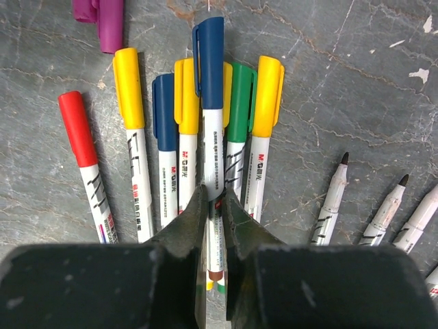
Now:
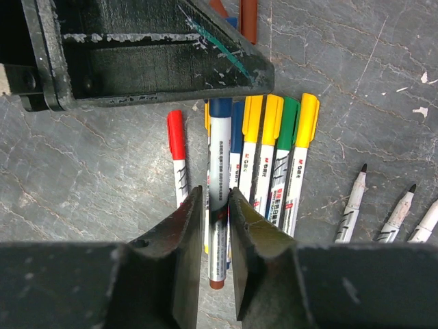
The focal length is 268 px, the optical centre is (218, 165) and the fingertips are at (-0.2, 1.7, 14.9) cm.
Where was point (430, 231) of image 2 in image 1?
[422, 230]
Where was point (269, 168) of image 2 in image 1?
[220, 169]
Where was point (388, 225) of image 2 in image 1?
[373, 228]
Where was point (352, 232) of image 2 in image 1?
[329, 240]
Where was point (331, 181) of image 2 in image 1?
[302, 177]
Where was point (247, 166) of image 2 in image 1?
[187, 168]
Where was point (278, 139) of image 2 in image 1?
[228, 127]
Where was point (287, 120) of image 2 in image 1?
[240, 98]
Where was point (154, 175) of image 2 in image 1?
[58, 187]
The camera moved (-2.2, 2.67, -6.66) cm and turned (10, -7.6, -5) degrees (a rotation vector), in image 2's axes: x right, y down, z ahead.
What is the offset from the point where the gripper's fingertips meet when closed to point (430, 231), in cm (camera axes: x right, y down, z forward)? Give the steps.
Match in image 1: (422, 230)
Lens distortion: small
Corrected for the turn = (422, 230) rotated by (-10, 7.6, 5) degrees = (493, 318)
Shift in y = 318 - 231 = 87 px
Pixels from centre = 318 - 165 = 153 px
Depth = (focal length * move down - pixels from centre * move ahead) / shift = (268 * 2.67 - 153 * (-6.66)) / 87 = (715.56 - (-1018.98)) / 87 = 1734.54 / 87 = 19.9 cm
Right of the camera: about 15.9 cm
Down from the camera: about 5.0 cm
Offset = (right, down, depth) - fingertips = (15.9, 5.0, 19.9) - (-0.2, 1.7, 14.9) = (16.1, 3.3, 5.0) cm
Between the fingers? no
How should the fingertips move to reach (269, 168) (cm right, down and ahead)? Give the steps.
Match in image 1: (220, 169)
Lens distortion: small
Corrected for the turn = (220, 169) rotated by (-10, 7.6, 5) degrees = (254, 218)
Shift in y = 218 - 168 = 50 px
Pixels from centre = 218 - 165 = 53 px
Depth = (focal length * move down - pixels from centre * move ahead) / shift = (268 * 2.67 - 53 * (-6.66)) / 50 = (715.56 - (-352.98)) / 50 = 1068.54 / 50 = 21.4 cm
Right of the camera = (x - centre x) * depth / focal length = (269 - 218) * 21.4 / 268 = 4.1 cm
Down from the camera = (y - centre y) * depth / focal length = (168 - 165) * 21.4 / 268 = 0.2 cm
Offset = (right, down, depth) - fingertips = (4.1, 0.2, 21.4) - (-0.2, 1.7, 14.9) = (4.3, -1.5, 6.5) cm
Between the fingers? no
